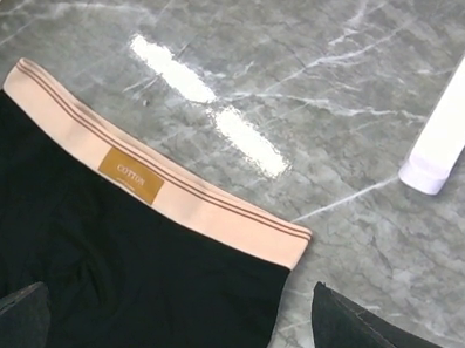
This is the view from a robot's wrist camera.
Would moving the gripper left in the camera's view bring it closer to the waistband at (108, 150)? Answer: yes
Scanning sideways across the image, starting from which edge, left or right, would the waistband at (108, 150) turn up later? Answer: right
